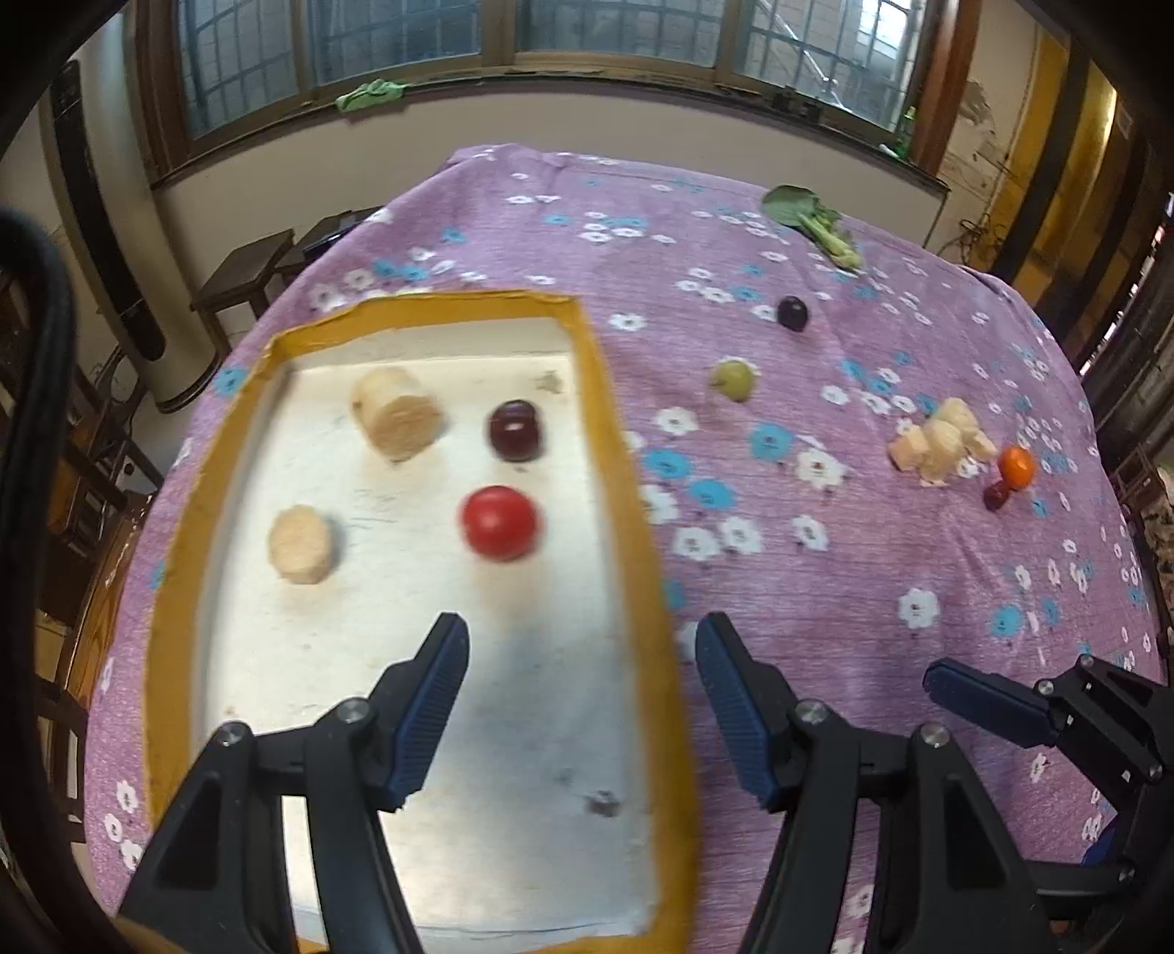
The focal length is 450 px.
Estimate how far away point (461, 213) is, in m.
0.357
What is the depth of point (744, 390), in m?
0.239
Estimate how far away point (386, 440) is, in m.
0.192
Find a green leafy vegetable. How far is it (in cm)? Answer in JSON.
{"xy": [792, 207], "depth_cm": 43.4}
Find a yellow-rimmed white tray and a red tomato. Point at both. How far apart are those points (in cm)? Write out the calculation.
Yellow-rimmed white tray: pixel (552, 823), depth ≈ 13.1 cm
Red tomato: pixel (499, 518), depth ≈ 17.1 cm
Difference in the image plane ≈ 11.0 cm
Depth difference = 17.1 - 13.1 = 4.0 cm
Straight-line distance = sqrt(difference in the image plane^2 + depth difference^2) = sqrt(11.0^2 + 4.0^2) = 11.7 cm
